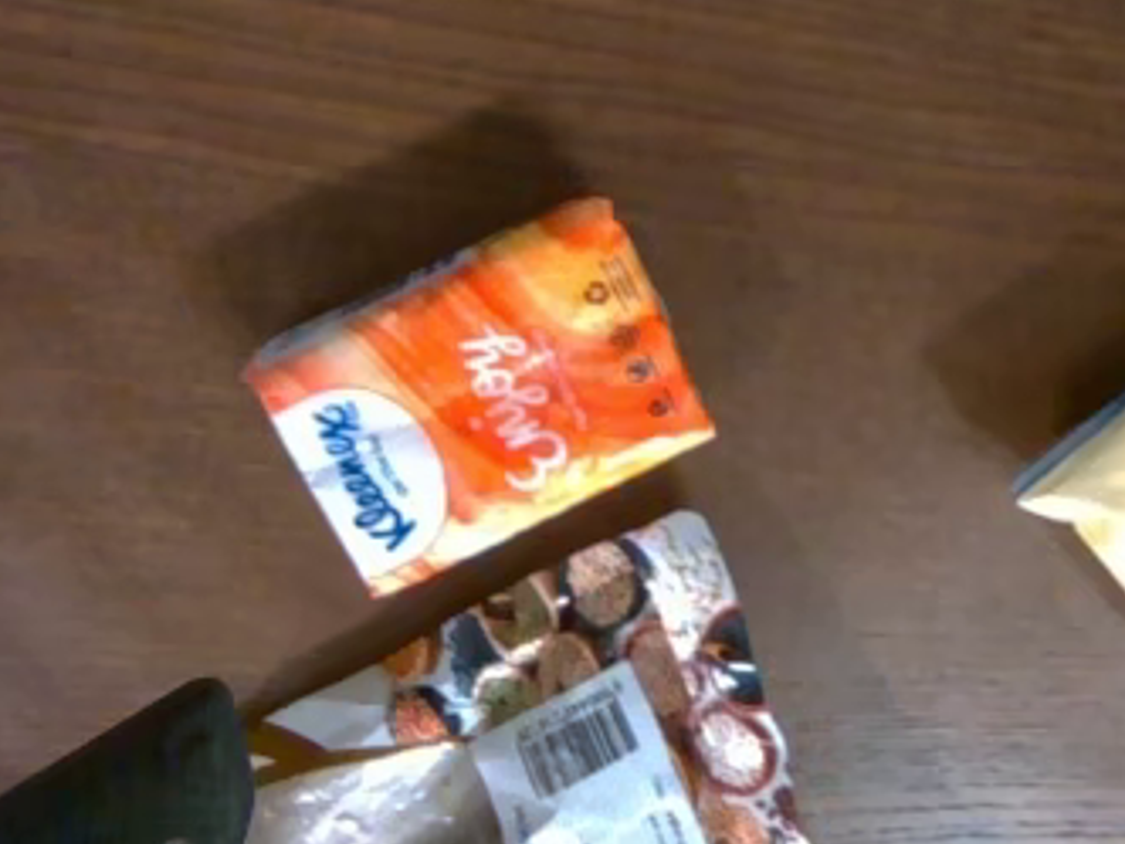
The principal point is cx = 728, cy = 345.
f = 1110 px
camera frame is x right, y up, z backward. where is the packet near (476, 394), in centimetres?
(-4.7, -0.9, -20.7)
